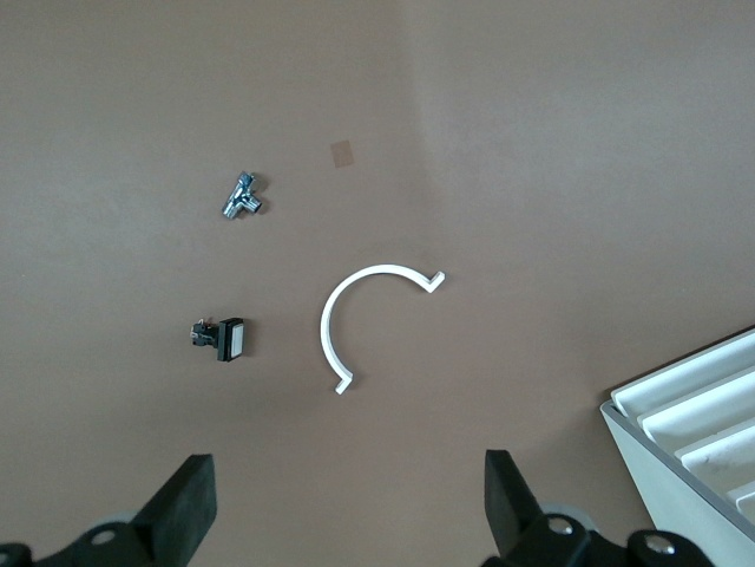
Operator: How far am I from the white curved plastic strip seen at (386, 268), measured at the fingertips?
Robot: Approx. 413 millimeters.
